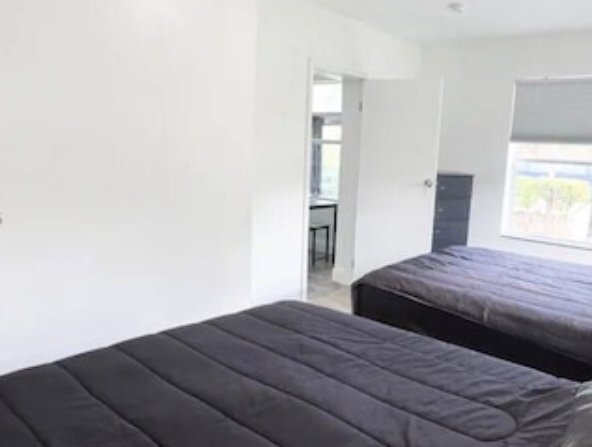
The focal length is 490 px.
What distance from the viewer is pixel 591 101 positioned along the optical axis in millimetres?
3787

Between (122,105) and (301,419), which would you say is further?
(122,105)

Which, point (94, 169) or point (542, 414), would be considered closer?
point (542, 414)

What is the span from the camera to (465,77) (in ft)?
14.6

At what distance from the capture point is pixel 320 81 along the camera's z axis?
5.47 meters

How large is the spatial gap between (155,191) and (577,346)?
2.07 m

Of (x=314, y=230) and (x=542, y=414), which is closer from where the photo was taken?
(x=542, y=414)

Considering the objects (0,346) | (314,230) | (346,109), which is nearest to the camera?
(0,346)

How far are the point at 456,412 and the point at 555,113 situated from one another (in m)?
3.56

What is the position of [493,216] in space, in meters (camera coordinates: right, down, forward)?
(1.86, -0.07, 4.37)

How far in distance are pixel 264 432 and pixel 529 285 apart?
6.19 ft

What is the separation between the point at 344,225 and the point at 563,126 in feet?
7.08

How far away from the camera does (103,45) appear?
2247 millimetres

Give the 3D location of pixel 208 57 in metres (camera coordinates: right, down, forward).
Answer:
(-0.43, -0.86, 2.63)

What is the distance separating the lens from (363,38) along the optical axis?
4210 millimetres

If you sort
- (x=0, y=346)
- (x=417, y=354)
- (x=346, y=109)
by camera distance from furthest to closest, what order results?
(x=346, y=109) > (x=0, y=346) > (x=417, y=354)

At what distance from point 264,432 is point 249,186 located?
1842mm

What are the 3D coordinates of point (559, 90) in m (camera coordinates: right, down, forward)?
(2.27, -1.14, 3.95)

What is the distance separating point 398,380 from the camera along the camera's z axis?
4.91 feet

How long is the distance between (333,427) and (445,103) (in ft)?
13.1

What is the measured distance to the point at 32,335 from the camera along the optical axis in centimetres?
223

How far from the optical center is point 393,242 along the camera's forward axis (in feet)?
14.4

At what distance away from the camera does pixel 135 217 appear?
98.0 inches
